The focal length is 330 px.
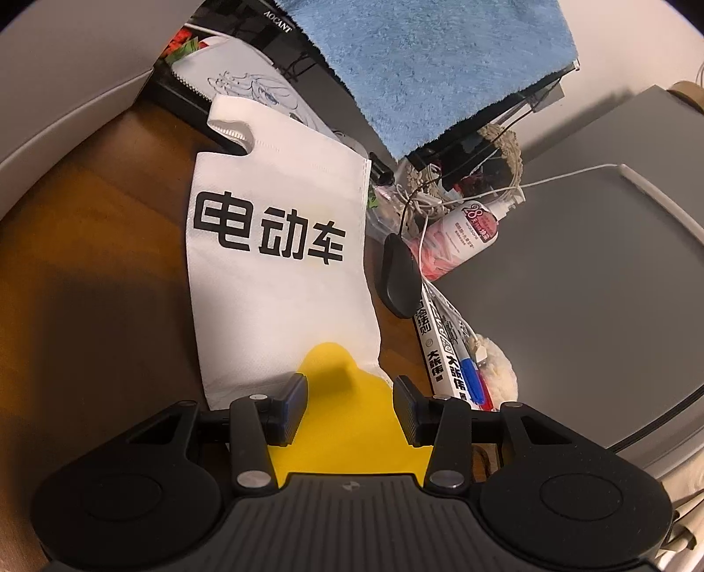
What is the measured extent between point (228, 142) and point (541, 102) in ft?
1.941

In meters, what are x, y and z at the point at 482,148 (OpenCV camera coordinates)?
(0.227, -0.276, 0.489)

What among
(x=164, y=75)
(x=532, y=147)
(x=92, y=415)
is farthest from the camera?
(x=532, y=147)

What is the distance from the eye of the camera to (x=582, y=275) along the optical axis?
1.190 ft

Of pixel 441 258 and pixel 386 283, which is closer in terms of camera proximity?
pixel 386 283

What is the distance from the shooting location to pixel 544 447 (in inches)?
2.53

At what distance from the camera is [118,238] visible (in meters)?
0.119

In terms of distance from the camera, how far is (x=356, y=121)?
446mm

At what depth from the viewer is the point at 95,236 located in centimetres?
10.8

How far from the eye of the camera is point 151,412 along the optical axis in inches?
3.89

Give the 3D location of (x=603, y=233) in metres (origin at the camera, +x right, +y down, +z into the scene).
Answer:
(0.356, -0.105, 0.356)

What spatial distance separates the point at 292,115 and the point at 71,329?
0.291m

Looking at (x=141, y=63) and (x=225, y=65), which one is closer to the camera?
(x=141, y=63)

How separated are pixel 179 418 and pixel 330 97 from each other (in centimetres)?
49.8

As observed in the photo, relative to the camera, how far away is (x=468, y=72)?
1.097 ft

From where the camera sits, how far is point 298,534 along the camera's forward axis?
0.147 ft

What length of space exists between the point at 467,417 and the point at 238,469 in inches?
2.51

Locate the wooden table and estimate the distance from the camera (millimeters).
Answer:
[110, 264], 110 millimeters
